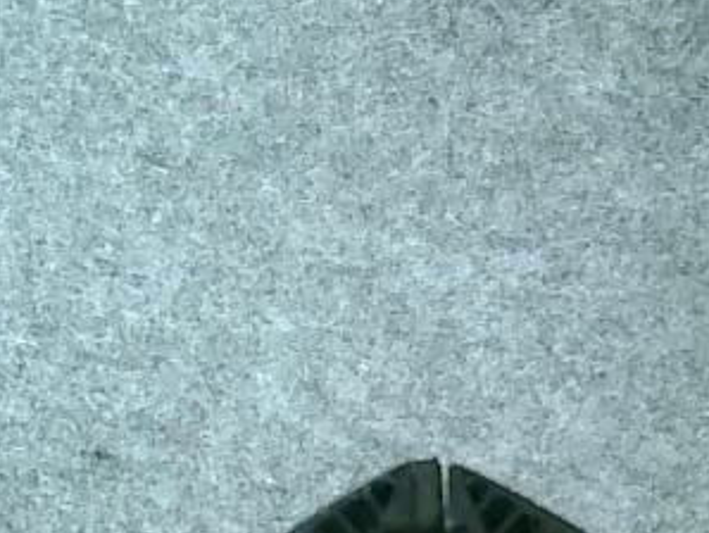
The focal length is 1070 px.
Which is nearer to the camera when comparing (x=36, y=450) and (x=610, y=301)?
(x=610, y=301)

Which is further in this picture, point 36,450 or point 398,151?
point 36,450

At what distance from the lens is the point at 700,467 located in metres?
0.241

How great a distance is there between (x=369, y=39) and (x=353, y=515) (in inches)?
6.08

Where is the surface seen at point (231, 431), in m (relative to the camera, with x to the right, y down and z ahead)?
(-0.031, 0.043, 0.284)

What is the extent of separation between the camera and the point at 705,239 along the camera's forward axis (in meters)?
0.233

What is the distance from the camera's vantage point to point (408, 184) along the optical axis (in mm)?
256

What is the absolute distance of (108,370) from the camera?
0.293m

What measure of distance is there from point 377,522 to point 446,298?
0.140m

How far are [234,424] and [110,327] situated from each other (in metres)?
0.041

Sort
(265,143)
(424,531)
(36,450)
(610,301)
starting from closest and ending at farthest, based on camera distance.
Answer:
(424,531), (610,301), (265,143), (36,450)

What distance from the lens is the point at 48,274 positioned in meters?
0.294

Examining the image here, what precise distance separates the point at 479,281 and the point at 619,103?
5.3 cm

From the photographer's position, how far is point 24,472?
30.6cm

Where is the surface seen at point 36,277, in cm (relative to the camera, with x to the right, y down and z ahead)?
(-8.2, 0.3, 29.6)

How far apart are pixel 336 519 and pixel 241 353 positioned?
6.37 inches

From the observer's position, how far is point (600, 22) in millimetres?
234

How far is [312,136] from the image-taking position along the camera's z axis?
0.263 metres

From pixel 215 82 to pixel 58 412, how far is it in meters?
0.100

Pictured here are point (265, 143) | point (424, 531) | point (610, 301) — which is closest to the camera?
point (424, 531)

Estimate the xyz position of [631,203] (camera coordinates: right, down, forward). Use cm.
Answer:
(6.2, -1.4, 23.7)

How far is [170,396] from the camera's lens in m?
0.288
